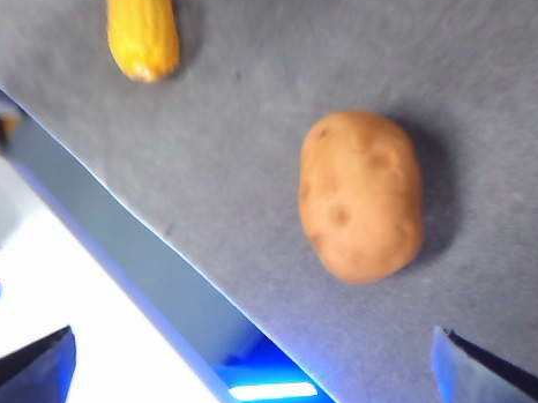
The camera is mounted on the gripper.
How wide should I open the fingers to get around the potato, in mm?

Roughly 61 mm

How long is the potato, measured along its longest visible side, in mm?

Roughly 87 mm

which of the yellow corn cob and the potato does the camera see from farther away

The yellow corn cob

